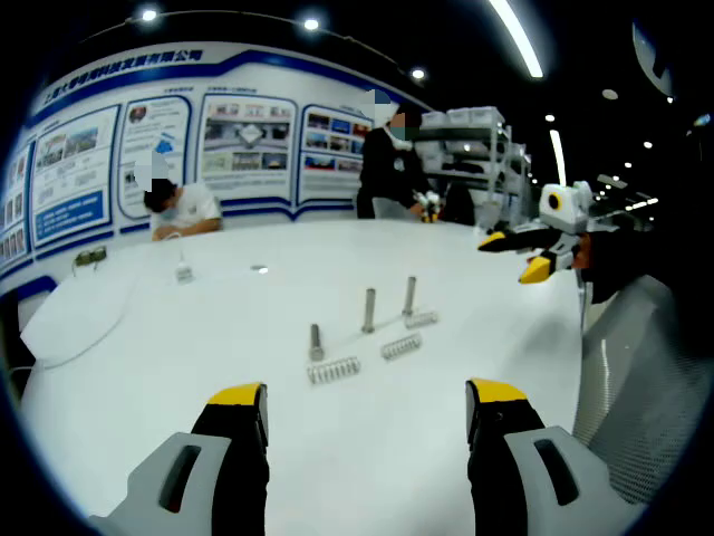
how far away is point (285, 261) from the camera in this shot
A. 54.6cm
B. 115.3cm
A
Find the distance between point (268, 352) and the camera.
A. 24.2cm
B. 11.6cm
A
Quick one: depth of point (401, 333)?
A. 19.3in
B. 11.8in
B
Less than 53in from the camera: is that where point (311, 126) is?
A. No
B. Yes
A
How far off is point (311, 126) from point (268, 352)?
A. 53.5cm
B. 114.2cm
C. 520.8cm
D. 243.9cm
D
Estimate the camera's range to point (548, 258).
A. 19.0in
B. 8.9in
B
